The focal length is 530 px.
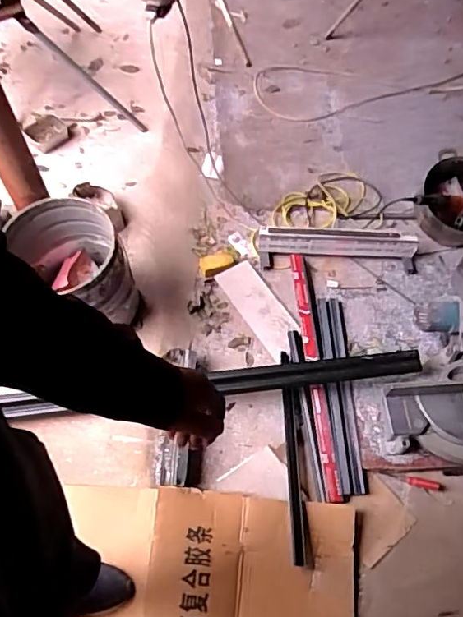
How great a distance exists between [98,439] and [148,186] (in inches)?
33.67

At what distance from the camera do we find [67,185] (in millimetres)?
1780

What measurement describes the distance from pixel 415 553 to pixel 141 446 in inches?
30.56

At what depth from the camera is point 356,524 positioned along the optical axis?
4.378 feet

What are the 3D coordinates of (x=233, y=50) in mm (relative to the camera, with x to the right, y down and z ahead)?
(12, -995, 2149)

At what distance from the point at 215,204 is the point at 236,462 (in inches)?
34.12

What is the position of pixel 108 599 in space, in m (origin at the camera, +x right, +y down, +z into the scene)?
(-0.281, 0.674, 1.189)

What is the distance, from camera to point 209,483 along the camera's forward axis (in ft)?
4.51

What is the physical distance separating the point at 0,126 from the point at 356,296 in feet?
3.59

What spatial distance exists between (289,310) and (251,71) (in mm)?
1053

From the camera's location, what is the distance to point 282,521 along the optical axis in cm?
134.3

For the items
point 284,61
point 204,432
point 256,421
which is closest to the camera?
point 204,432

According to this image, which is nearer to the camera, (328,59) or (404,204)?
(404,204)

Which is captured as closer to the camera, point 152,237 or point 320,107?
point 152,237

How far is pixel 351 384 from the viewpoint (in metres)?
1.49

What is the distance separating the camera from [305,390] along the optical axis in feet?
4.85

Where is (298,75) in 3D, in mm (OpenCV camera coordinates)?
(266, -891, 2116)

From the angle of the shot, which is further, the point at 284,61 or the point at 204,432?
the point at 284,61

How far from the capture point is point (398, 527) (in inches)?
53.06

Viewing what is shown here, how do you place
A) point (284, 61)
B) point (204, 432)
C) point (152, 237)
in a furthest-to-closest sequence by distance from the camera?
point (284, 61) > point (152, 237) > point (204, 432)

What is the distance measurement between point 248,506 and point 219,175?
3.635 ft

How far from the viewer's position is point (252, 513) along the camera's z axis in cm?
133.8

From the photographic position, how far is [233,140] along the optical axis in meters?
1.95
